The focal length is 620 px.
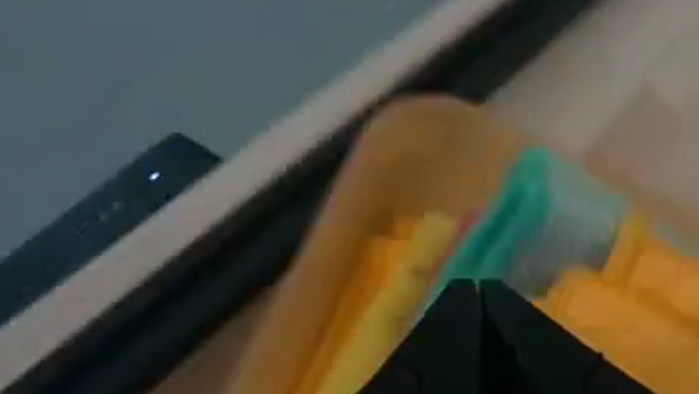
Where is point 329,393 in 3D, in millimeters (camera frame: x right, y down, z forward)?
(-4, 48, 152)

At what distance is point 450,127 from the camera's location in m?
0.184

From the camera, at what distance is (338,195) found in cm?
17.6

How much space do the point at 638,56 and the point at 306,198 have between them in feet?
0.380

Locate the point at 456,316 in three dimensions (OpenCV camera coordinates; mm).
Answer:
(15, 17, 86)

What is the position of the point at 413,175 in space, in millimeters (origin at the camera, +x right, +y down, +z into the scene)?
(19, -6, 181)

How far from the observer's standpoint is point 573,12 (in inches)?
7.82

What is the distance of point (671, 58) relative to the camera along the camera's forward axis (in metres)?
0.193

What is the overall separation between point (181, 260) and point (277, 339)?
0.106 ft

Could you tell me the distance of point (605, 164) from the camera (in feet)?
0.585

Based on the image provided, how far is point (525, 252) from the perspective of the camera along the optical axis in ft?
0.496

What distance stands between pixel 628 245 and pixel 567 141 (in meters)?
0.041

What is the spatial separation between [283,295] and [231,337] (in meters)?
0.016

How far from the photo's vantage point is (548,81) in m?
0.186

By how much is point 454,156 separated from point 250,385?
8.5 cm

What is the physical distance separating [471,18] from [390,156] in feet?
0.187

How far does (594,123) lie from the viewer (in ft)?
0.594

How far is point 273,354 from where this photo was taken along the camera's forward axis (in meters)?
0.159
